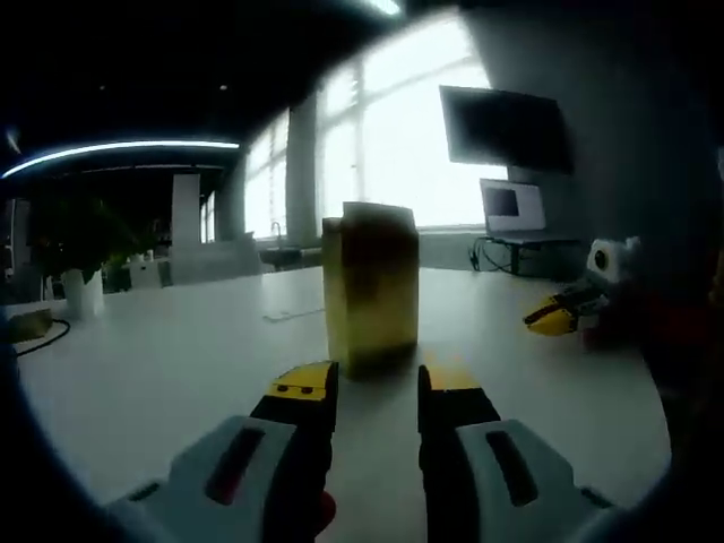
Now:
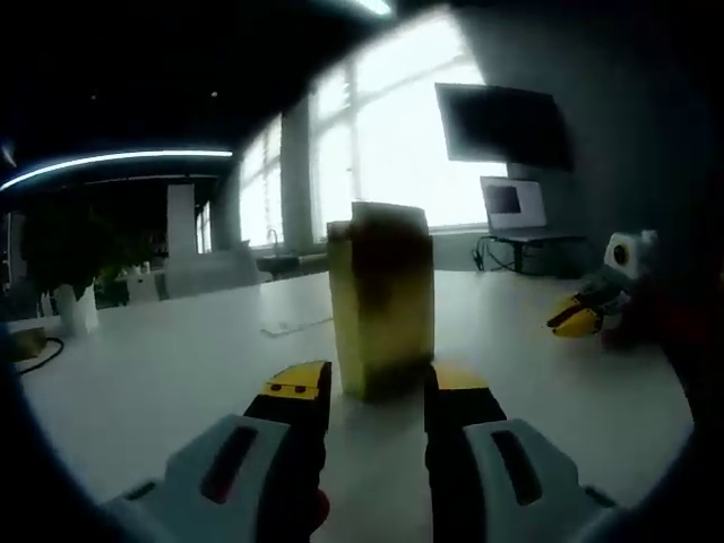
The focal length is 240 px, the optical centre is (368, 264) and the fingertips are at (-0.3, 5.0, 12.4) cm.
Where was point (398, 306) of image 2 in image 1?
[385, 300]
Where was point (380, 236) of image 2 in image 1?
[369, 234]
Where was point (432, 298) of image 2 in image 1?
[417, 292]
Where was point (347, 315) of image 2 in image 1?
[337, 306]
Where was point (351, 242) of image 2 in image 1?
[341, 239]
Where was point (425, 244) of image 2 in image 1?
[411, 243]
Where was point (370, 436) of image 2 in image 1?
[356, 412]
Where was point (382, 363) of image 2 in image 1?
[369, 349]
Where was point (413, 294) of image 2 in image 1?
[399, 289]
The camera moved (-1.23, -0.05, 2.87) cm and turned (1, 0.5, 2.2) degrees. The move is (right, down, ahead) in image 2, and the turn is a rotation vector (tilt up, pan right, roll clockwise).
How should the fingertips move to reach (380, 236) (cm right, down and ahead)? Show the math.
In image 1: (369, 234)
Lens distortion: too large to triangulate
Estimated depth ≈ 20.7 cm
Right of the camera = (x − centre x) × depth ÷ focal length = (380 − 368) × 20.7 ÷ 240 = 1.0 cm
Down from the camera = (y − centre y) × depth ÷ focal length = (236 − 264) × 20.7 ÷ 240 = -2.4 cm
Offset = (right, down, depth) − fingertips = (1.0, -2.4, 20.7) − (-0.3, 5.0, 12.4) = (1.3, -7.4, 8.3) cm
Between the fingers? no
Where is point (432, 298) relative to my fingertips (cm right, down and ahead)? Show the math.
In image 1: (417, 292)
Lens distortion: too large to triangulate
Estimated depth ≈ 26.6 cm
Right of the camera ≈ 7.3 cm
Down from the camera ≈ 3.8 cm
Offset = (right, down, depth) − fingertips = (7.3, 3.8, 26.6) − (-0.3, 5.0, 12.4) = (7.6, -1.2, 14.2) cm
Between the fingers? no
